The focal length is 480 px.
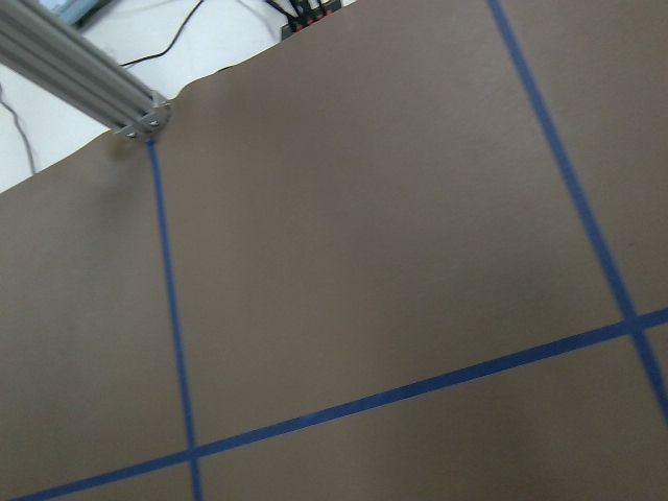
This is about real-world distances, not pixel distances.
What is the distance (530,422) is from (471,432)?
45 mm

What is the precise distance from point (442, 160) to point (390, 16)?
173 mm

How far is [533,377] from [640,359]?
0.244ft

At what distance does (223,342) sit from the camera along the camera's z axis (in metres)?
0.478

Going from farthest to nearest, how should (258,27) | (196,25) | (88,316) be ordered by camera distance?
1. (196,25)
2. (258,27)
3. (88,316)

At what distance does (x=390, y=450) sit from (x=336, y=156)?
0.905 feet

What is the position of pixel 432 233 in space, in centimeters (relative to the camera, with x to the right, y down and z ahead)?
(8.7, -1.4, 42.6)

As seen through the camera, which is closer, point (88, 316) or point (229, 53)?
point (88, 316)

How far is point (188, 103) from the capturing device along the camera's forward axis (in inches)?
22.48

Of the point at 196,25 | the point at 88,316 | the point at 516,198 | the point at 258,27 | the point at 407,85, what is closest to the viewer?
the point at 516,198

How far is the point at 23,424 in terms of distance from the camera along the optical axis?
549 millimetres

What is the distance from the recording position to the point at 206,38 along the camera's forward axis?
2.412ft

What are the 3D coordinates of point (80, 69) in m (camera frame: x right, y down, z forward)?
(-0.249, -0.177, 0.473)

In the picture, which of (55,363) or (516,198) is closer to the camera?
(516,198)

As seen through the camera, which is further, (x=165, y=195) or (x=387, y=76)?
(x=165, y=195)

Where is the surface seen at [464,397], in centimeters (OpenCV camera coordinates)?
(10.4, 11.9, 38.5)

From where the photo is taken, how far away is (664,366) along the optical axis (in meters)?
0.342

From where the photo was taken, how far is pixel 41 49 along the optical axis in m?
0.437

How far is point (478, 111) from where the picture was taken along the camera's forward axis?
43.7cm

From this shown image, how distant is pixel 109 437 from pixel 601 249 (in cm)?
50.1

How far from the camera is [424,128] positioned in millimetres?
453

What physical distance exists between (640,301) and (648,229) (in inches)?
2.20

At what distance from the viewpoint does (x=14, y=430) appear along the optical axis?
0.552 metres
